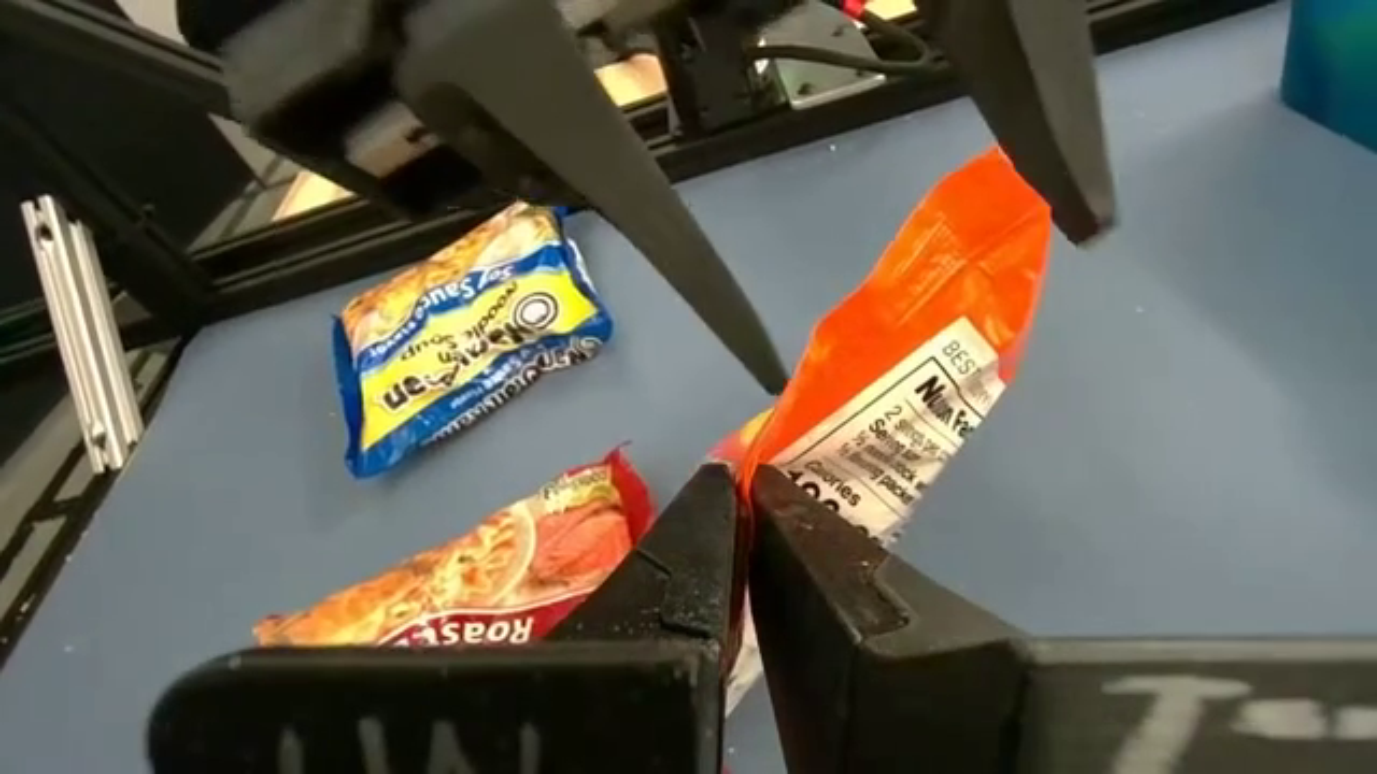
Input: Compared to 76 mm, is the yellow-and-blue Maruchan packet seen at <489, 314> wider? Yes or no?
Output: Yes
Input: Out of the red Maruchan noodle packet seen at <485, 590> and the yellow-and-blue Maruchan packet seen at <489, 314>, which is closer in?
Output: red Maruchan noodle packet
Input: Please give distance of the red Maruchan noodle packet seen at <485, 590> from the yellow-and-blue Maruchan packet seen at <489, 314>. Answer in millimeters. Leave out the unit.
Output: 149
